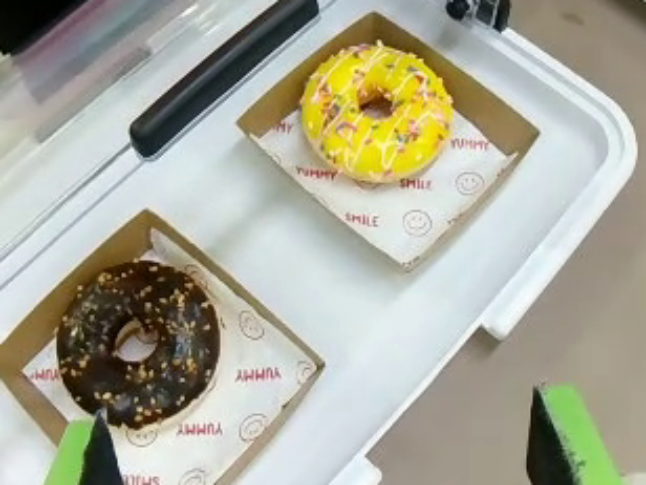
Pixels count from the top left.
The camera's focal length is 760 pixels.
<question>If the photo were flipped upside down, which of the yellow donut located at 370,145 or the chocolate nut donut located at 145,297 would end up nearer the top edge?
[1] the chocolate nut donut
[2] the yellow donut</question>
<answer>[1] the chocolate nut donut</answer>
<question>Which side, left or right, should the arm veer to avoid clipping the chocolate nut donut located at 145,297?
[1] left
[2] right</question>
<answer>[2] right</answer>
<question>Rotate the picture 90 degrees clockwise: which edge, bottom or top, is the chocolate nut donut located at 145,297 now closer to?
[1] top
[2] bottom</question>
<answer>[1] top</answer>
